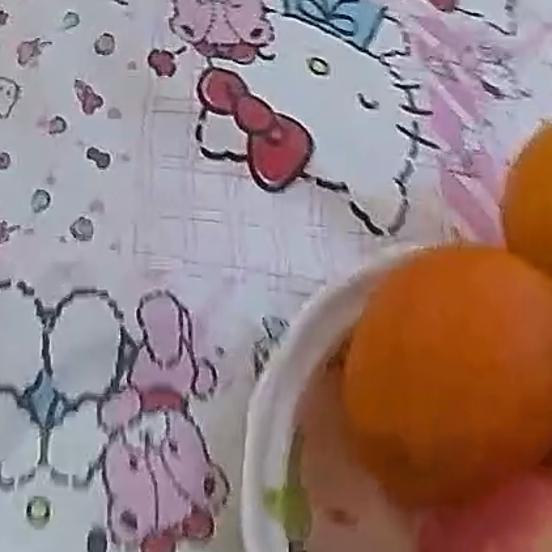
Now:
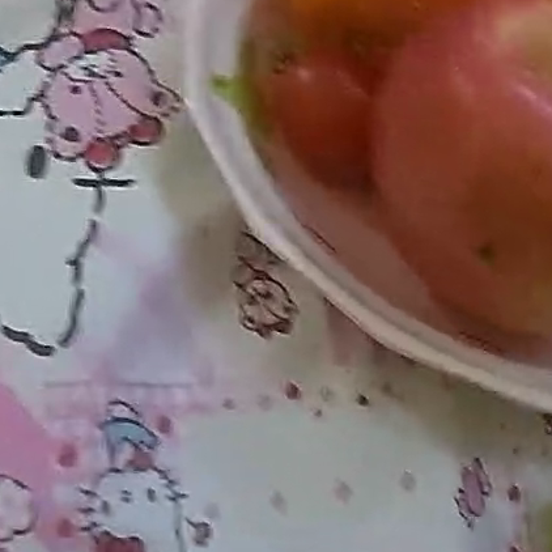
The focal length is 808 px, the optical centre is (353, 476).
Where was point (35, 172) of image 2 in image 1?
out of view
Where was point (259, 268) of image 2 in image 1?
out of view
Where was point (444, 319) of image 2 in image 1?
out of view
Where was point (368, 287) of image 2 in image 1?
out of view
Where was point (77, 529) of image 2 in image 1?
out of view
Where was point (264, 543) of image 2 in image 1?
out of view
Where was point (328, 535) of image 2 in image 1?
out of view
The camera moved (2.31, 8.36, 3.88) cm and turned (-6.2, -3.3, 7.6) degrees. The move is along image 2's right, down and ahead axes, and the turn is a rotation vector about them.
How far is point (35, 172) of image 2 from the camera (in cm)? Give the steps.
In image 1: out of view, so can't triangulate
Depth ≈ 18.2 cm
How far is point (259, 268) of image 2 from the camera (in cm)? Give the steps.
In image 1: out of view, so can't triangulate
Depth ≈ 19.3 cm
